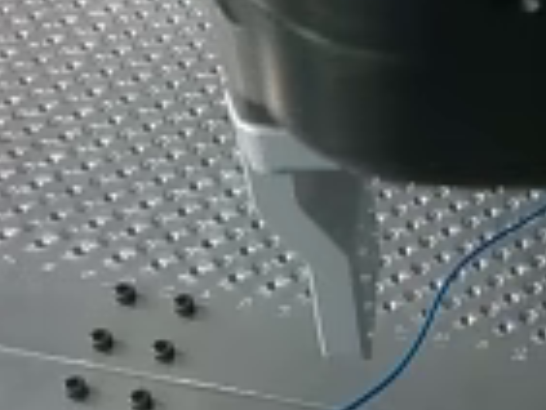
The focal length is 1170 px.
the spot at 420,276 distance from lens - 605mm
3D dist the spot at 199,245 to the spot at 207,342 - 65mm
the spot at 214,272 depth (from camera) - 612mm
viewer distance to the spot at 195,52 - 744mm
depth reading for the spot at 199,245 - 626mm
depth at the spot at 462,226 - 631mm
depth reading for the spot at 207,342 - 579mm
